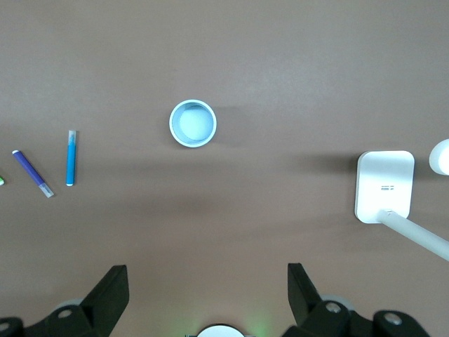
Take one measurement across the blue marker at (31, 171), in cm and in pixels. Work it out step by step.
Physical size ~ 13.1 cm
Endpoints: (14, 150), (51, 196)
Size in the image = sqrt((51 - 14)**2 + (196 - 150)**2) = 59 px
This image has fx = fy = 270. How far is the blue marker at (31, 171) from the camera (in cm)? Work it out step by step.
Depth = focal length * physical size / size in the image = 270 * 13.1 / 59 = 59.9 cm
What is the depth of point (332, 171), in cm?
62.3
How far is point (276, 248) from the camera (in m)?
0.661
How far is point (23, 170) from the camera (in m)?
0.645
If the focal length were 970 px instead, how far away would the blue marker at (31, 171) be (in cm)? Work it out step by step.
Depth = focal length * physical size / size in the image = 970 * 13.1 / 59 = 215.4 cm
